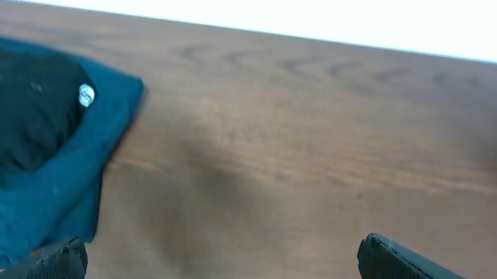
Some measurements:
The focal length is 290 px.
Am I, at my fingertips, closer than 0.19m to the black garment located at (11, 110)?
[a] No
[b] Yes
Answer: a
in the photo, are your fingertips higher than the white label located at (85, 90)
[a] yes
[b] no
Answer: b
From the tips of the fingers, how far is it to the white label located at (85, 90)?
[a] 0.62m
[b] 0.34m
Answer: b
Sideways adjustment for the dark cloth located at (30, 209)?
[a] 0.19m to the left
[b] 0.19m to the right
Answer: a
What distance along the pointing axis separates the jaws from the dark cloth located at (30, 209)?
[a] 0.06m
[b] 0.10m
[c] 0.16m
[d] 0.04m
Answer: c
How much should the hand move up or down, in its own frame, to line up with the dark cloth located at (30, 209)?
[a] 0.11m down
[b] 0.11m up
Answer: a
